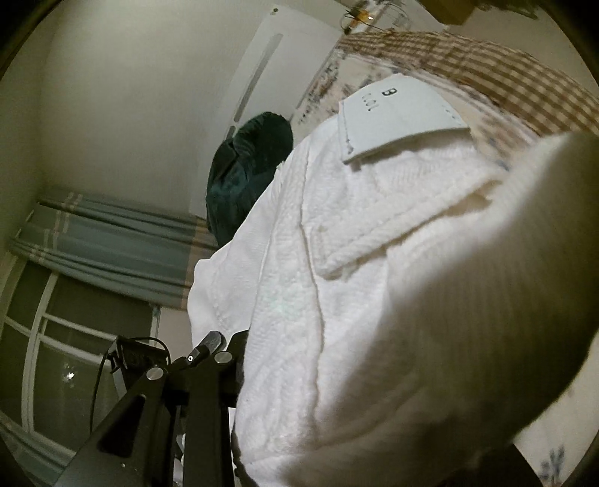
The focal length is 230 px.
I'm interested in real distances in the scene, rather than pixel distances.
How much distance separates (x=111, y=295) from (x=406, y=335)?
2.131 m

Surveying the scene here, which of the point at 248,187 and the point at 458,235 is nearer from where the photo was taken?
the point at 458,235

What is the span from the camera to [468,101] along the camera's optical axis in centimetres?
25.8

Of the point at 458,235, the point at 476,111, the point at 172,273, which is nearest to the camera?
the point at 458,235

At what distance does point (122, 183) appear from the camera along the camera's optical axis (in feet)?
5.090

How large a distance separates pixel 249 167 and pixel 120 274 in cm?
123.3

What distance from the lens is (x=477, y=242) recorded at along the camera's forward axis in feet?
0.202

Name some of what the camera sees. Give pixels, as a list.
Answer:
- pants (355, 262)
- checkered blanket (486, 71)

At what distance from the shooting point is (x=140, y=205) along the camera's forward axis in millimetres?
1753

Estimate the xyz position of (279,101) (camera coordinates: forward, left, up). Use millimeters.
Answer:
(1325, 142, 1021)

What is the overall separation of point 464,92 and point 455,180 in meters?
0.407

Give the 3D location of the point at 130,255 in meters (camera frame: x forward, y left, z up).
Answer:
(1.446, 1.311, -0.016)

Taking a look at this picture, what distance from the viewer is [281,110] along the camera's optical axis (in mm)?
1379

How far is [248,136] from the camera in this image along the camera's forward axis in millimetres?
1212

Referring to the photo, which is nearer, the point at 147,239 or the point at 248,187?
the point at 248,187

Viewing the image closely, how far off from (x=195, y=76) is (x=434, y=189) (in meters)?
1.741

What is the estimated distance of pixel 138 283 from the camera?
1373 mm

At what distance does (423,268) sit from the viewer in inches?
2.78
